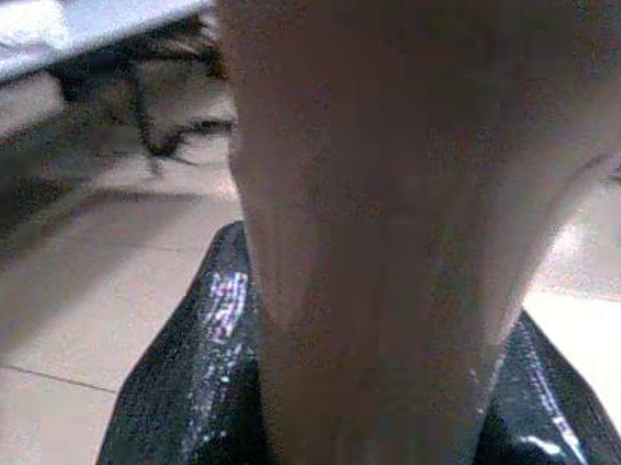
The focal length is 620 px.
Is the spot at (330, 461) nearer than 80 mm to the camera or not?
Yes
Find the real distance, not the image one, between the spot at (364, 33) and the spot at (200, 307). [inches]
Just about 1.3 in.
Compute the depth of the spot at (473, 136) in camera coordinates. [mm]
It's about 49 mm away.
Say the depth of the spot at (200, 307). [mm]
65 mm, roughly.
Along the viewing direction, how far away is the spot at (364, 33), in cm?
Approximately 4.6 cm.
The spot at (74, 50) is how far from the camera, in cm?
About 90.3 cm from the camera.
